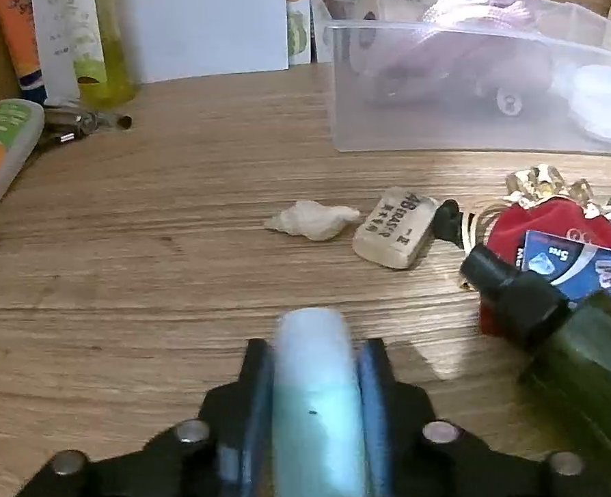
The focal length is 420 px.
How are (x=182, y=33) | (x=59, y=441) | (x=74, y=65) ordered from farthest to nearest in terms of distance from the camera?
(x=182, y=33) → (x=74, y=65) → (x=59, y=441)

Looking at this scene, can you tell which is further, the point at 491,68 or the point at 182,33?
the point at 182,33

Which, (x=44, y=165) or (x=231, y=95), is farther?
(x=231, y=95)

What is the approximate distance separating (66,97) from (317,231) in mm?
261

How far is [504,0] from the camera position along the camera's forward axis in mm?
173

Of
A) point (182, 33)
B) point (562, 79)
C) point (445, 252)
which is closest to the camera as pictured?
point (445, 252)

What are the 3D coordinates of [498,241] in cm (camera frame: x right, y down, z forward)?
(7.5, -0.3, 15.2)

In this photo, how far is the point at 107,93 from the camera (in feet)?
0.907

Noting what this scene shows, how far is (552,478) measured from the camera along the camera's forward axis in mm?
60

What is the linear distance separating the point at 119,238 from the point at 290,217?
79 millimetres

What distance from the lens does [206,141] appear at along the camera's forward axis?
0.237 m

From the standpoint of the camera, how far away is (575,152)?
22.7 cm

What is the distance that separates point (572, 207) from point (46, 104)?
14.72 inches

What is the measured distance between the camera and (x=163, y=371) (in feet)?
0.426

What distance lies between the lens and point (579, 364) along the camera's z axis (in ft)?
0.289

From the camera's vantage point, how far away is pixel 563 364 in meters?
0.092

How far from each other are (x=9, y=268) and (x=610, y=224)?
0.277 m

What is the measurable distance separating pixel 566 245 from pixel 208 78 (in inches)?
11.24

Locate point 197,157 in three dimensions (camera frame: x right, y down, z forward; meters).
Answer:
(-0.060, -0.050, 0.223)

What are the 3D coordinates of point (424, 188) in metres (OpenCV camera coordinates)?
(0.058, -0.030, 0.199)

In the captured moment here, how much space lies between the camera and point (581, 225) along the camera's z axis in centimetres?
14.7

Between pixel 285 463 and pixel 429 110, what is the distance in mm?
182

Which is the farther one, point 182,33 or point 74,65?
point 182,33
